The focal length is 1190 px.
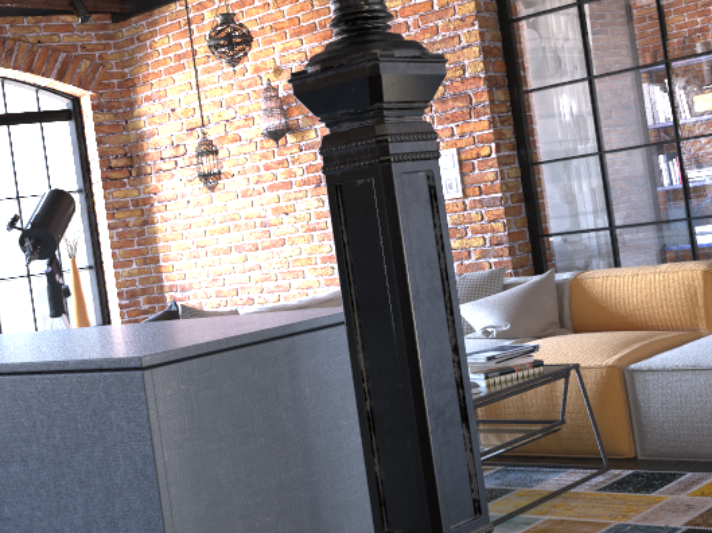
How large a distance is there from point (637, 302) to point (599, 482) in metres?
1.26

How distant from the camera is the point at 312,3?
677 centimetres

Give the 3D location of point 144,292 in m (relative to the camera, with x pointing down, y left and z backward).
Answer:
(0.17, 1.41, -8.03)

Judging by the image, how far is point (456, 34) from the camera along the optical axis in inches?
241

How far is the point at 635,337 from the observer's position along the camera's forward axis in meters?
4.80

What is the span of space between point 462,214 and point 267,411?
4.21 m

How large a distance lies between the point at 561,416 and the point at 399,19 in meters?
2.88

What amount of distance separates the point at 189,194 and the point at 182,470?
582 centimetres

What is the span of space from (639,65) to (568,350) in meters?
1.68

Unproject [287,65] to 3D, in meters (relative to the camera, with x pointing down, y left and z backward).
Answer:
(-1.18, 0.40, -6.96)

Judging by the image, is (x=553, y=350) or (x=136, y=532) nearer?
(x=136, y=532)

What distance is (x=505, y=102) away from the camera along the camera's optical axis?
6144 millimetres

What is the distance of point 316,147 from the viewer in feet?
22.6

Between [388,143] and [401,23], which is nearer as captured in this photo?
[388,143]

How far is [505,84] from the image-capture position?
6.15 m

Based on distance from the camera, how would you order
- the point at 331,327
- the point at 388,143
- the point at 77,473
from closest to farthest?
the point at 388,143 → the point at 77,473 → the point at 331,327

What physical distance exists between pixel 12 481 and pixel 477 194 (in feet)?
13.7

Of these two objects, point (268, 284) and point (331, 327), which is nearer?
point (331, 327)

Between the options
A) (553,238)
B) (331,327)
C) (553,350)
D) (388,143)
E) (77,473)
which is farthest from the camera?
(553,238)

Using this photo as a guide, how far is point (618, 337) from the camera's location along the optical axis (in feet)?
15.8

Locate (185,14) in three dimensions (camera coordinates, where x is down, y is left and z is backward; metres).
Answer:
(-1.60, 1.08, -7.51)

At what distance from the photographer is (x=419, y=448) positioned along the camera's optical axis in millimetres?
1933

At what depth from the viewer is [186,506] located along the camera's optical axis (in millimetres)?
1976
